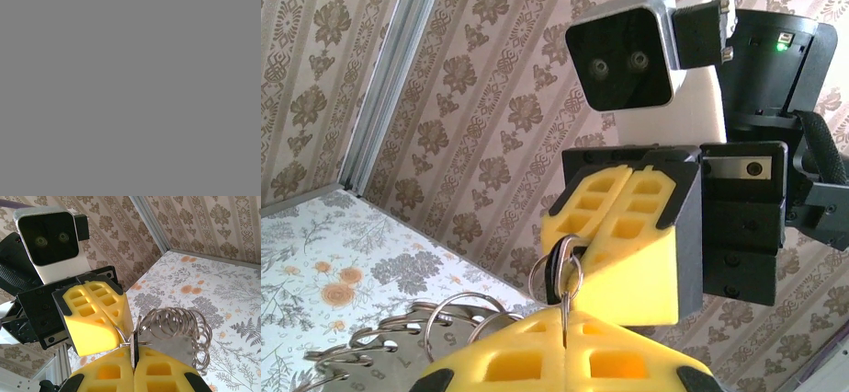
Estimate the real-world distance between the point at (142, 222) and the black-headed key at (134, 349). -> 78.9 centimetres
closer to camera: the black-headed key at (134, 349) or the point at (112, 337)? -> the black-headed key at (134, 349)
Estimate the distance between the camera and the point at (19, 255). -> 19.1 centimetres
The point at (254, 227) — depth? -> 42.5 centimetres
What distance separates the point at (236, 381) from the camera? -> 33.5 centimetres
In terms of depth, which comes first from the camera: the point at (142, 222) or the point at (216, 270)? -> the point at (216, 270)
